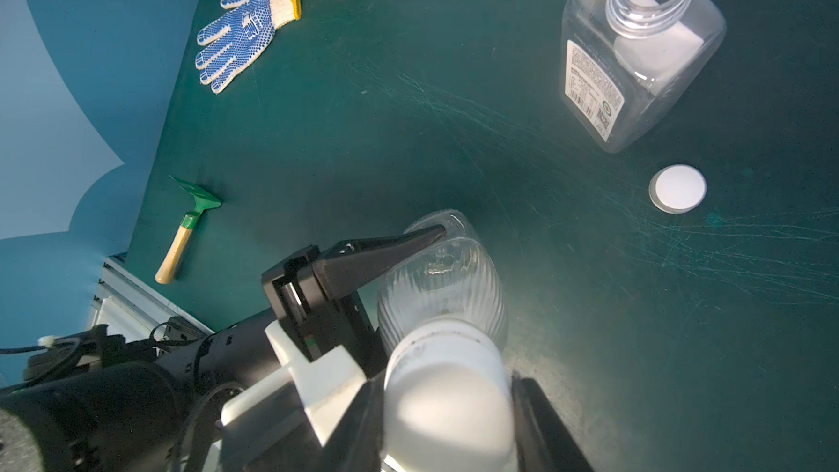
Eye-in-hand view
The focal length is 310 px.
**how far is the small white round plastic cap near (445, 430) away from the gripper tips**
9 millimetres

